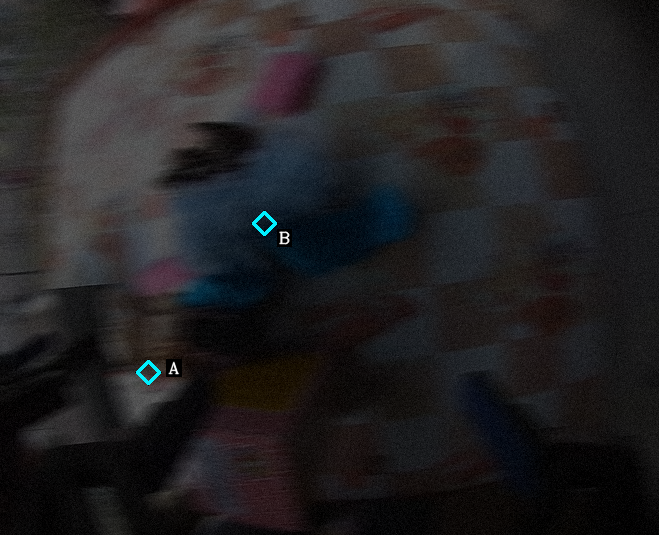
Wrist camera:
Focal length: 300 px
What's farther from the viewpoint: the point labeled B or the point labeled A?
The point labeled A.

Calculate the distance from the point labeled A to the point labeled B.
20 cm.

